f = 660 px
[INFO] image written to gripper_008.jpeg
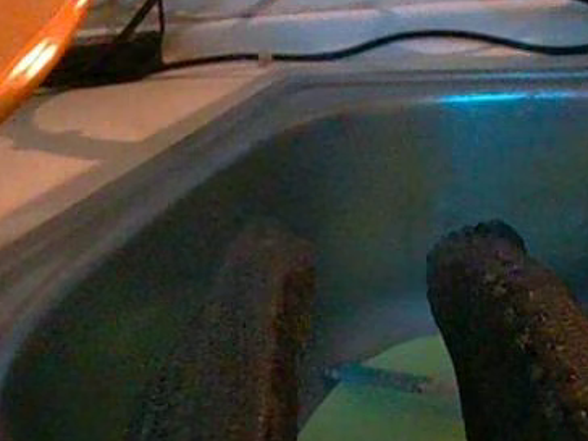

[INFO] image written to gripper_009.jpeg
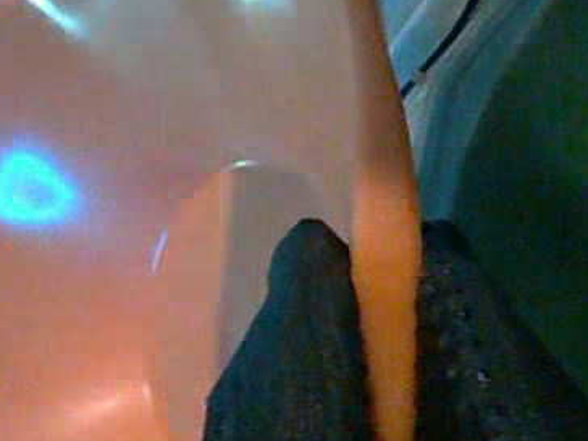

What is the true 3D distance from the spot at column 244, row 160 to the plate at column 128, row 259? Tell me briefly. I'd say 6 cm.
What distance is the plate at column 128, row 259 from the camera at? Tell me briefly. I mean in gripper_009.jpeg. The camera is 20 cm from the plate at column 128, row 259.
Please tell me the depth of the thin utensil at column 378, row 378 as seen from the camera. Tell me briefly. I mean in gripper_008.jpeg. It's 38 cm away.
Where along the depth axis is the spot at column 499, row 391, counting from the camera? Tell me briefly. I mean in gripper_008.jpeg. Approximately 7 cm.
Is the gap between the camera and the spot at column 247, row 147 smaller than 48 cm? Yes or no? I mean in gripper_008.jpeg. yes
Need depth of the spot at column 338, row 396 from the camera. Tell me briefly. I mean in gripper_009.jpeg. Approximately 6 cm.
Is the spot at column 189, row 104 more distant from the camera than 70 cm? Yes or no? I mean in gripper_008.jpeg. no
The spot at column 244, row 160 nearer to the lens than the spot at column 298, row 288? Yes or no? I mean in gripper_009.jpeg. no
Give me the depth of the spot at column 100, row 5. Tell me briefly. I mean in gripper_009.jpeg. Approximately 18 cm.
